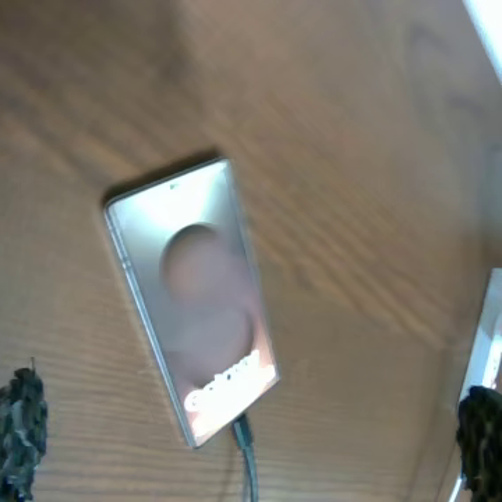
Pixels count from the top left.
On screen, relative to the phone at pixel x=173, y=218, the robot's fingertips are lower.
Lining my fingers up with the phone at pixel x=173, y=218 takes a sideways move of 46 millimetres to the left.
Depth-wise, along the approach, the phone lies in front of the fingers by 151 millimetres.
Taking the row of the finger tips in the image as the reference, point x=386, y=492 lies below it.
